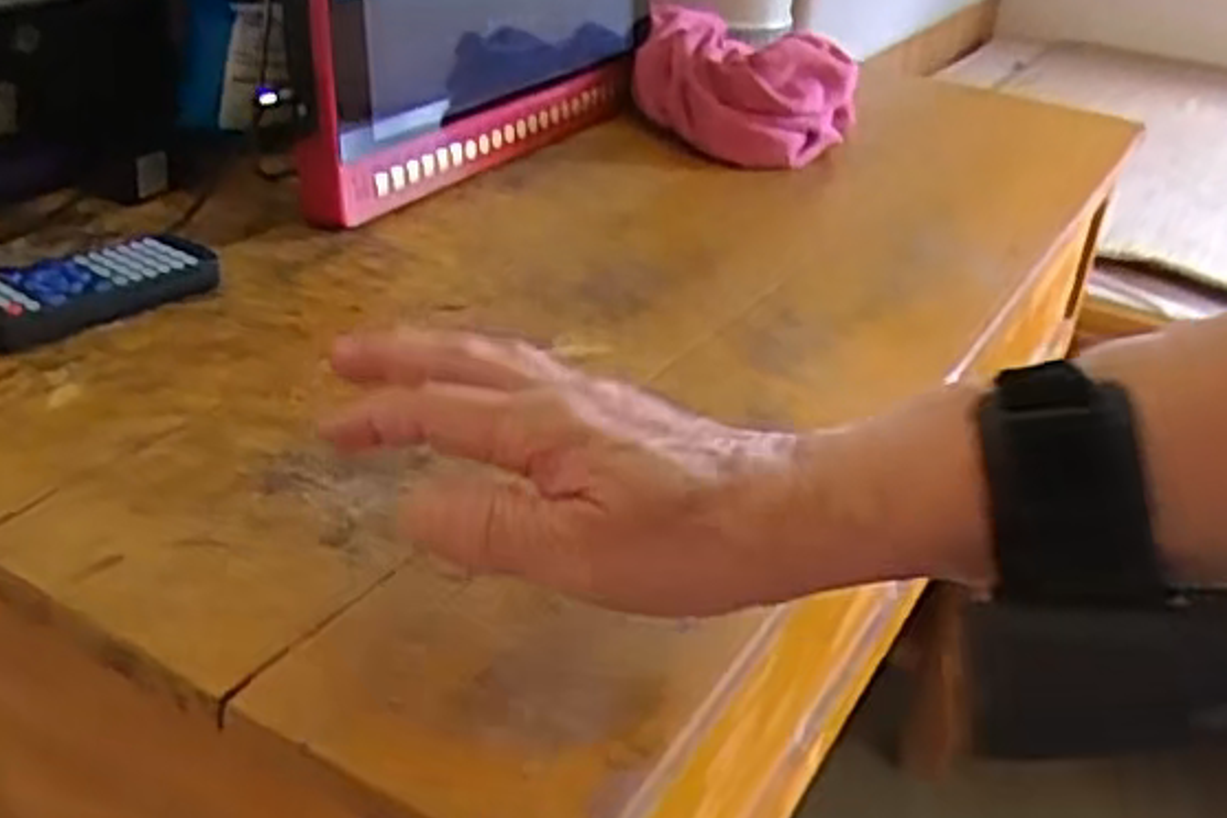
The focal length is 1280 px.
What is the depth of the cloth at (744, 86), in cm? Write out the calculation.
Edge pixels: (632, 71), (854, 116)
Real size ≈ 16.1 cm
Size in pixels = √((854 − 632)² + (116 − 71)²) = 227 px
Depth = focal length × real size ÷ size in pixels = 1280 × 16.1 ÷ 227 = 90.8 cm
